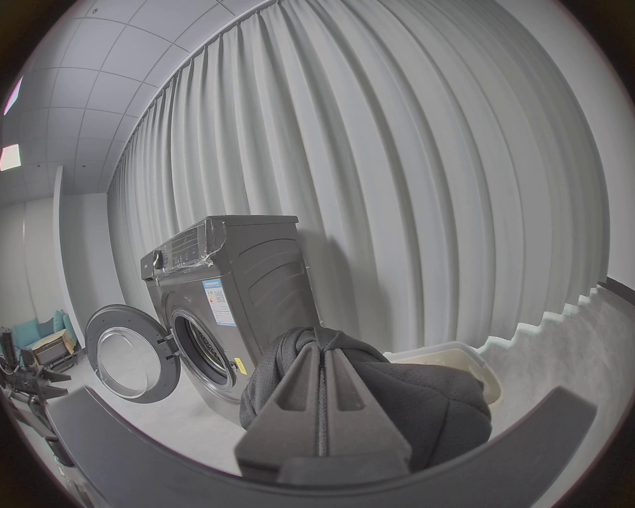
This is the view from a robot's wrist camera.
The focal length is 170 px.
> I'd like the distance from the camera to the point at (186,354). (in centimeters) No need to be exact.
Along the camera's viewing axis, the point at (186,354) is 52 centimeters out.
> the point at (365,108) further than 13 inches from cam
Yes.
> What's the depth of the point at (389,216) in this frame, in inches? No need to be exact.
In this image, the depth of the point at (389,216) is roughly 27 inches.
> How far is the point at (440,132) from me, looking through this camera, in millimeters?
The range from the camera to the point at (440,132) is 545 millimeters.
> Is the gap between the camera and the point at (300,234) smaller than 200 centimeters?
Yes.
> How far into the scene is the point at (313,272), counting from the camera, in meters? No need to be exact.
Relative to the camera, the point at (313,272) sits at a depth of 0.83 meters.
